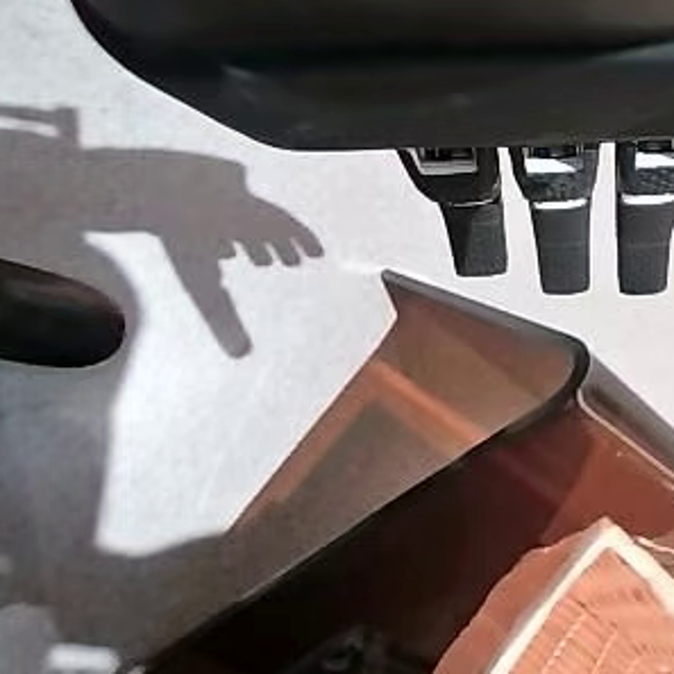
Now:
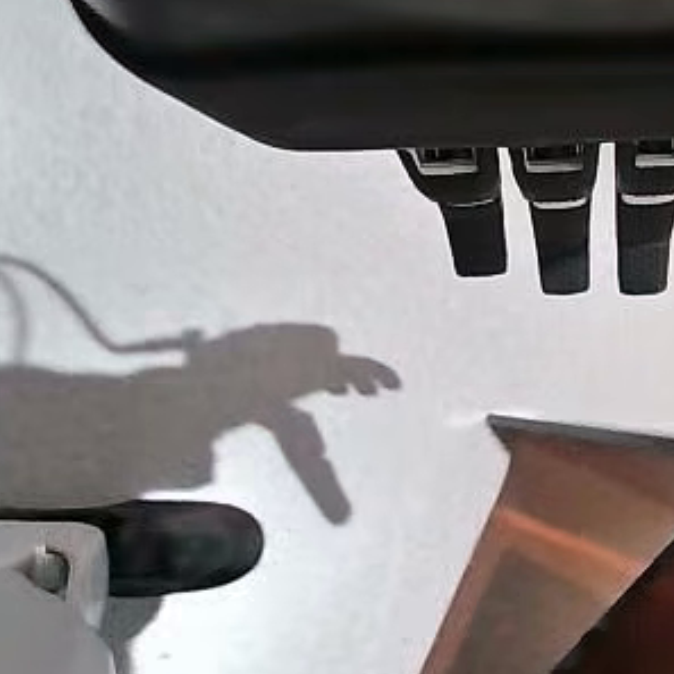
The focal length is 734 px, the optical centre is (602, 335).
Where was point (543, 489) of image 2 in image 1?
[420, 353]
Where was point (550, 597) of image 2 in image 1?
[401, 453]
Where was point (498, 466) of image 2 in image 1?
[383, 320]
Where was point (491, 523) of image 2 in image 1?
[363, 372]
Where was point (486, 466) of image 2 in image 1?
[371, 317]
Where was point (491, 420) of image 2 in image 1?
[385, 275]
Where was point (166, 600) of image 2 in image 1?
[11, 366]
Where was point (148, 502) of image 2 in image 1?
[8, 262]
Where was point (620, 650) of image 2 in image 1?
[450, 503]
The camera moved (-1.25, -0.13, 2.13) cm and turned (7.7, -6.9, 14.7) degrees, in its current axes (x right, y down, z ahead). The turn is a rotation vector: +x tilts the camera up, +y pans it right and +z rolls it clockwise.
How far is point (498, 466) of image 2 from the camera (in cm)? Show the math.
In image 1: (383, 320)
Lens distortion: small
Without the rotation = (383, 320) rotated by (-7.7, 6.9, -14.7) degrees = (489, 461)
Shift in x = 489 - 498 = -9 px, too small to triangulate
Depth by eye ≈ 65.1 cm
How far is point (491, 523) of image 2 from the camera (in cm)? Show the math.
In image 1: (363, 372)
Lens distortion: small
Without the rotation = (363, 372) rotated by (-7.7, 6.9, -14.7) degrees = (482, 517)
Shift in x = 482 - 491 = -9 px, too small to triangulate
Depth by eye ≈ 63.8 cm
